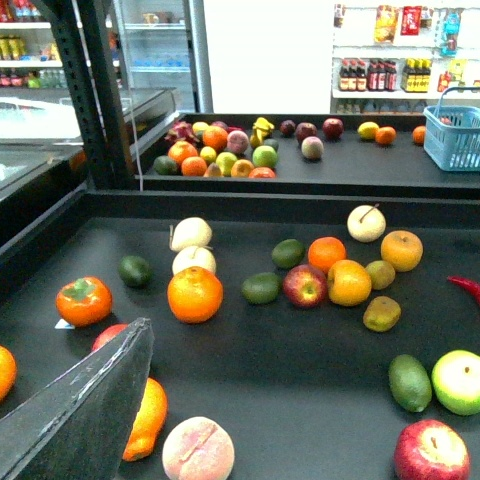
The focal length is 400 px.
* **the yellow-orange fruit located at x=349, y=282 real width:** 8.0 centimetres
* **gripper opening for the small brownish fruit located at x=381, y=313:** 5.8 centimetres
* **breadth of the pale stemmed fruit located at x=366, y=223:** 9.0 centimetres
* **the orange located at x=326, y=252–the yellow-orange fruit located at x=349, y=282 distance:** 9.8 centimetres
